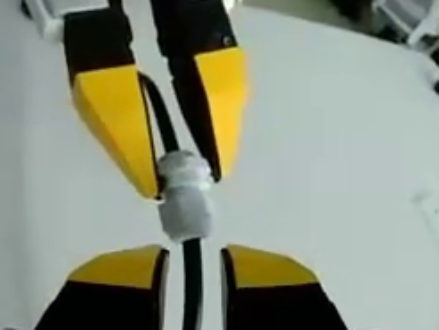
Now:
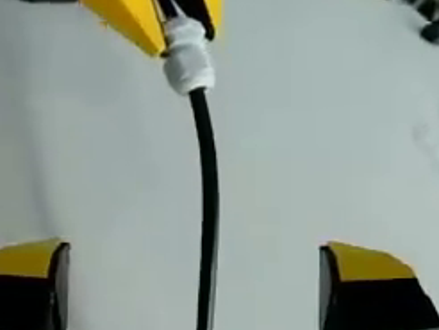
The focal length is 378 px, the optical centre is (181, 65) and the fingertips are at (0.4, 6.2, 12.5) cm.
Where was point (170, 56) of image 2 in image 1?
[166, 199]
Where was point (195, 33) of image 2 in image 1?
[198, 174]
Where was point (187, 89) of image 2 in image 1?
[182, 239]
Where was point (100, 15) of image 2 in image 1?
[92, 132]
